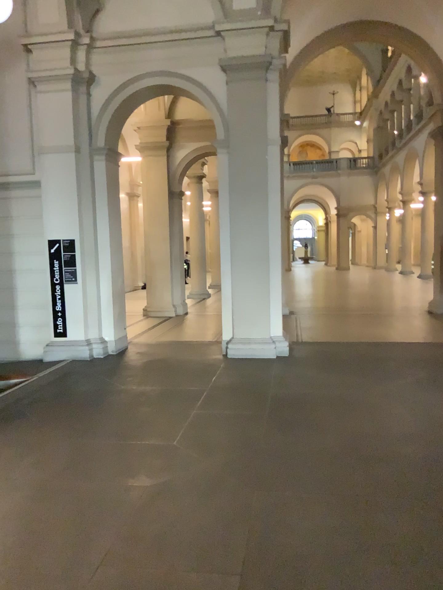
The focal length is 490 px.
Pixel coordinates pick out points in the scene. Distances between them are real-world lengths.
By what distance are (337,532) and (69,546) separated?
1.45 meters

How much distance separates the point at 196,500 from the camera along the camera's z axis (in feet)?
10.0

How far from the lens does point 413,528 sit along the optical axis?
2.71 meters

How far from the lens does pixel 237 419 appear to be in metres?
4.48

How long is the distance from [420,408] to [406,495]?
5.68 ft

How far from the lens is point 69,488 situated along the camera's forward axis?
10.6 feet

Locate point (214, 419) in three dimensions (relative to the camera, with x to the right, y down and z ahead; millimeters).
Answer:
(-55, 1209, 4500)

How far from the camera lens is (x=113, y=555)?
253cm

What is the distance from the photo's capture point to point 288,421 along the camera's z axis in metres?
4.38

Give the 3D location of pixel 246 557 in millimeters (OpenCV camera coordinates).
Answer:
(134, 1373, 2486)

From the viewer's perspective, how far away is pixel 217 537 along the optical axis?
266cm

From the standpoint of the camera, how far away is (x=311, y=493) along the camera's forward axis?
310cm

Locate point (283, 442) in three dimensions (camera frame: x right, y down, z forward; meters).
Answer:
(0.51, 1.24, 3.92)

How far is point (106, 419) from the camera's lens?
15.0ft
